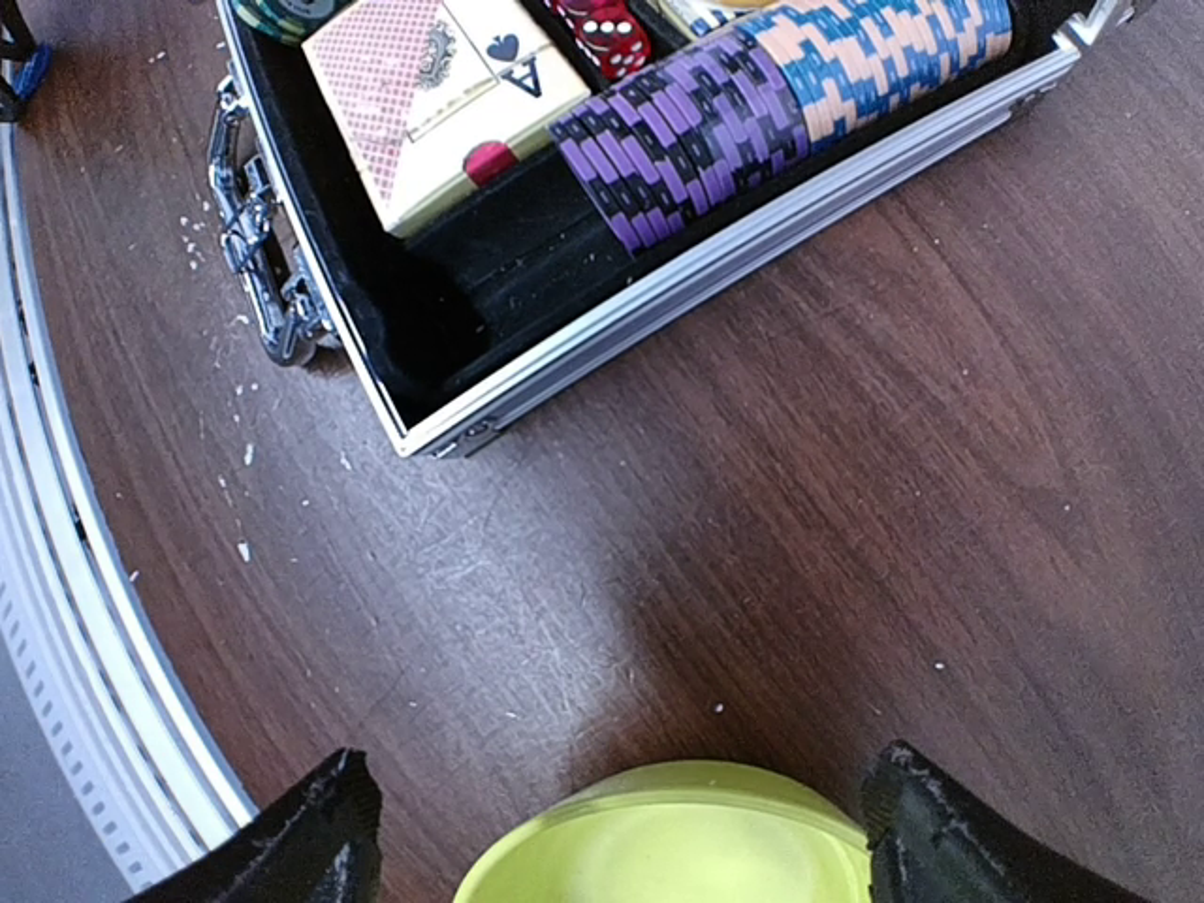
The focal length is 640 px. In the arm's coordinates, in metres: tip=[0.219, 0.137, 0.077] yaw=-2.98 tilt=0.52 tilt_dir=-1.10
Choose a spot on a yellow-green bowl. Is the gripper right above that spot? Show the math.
Yellow-green bowl: pixel (674, 832)
Where the gripper would land: (666, 674)
Offset right in the picture ≈ 0.002 m
Offset up in the picture ≈ -0.047 m
Picture right, in the arm's axes = (cos(yaw), sin(yaw)) = (cos(-2.98), sin(-2.98)) = (-0.987, -0.161)
Picture up, in the arm's axes = (-sin(yaw), cos(yaw)) = (0.161, -0.987)
Move = offset right * picture right + offset up * picture up = 0.002 * (-0.987, -0.161) + (-0.047) * (0.161, -0.987) = (-0.010, 0.046) m
Goal = tip + move = (0.219, 0.137) + (-0.010, 0.046) = (0.209, 0.183) m
Length of the move = sqrt((-0.010)^2 + 0.046^2) = 0.047 m
Lined up (within 0.02 m)? 0.047 >= 0.02, so no
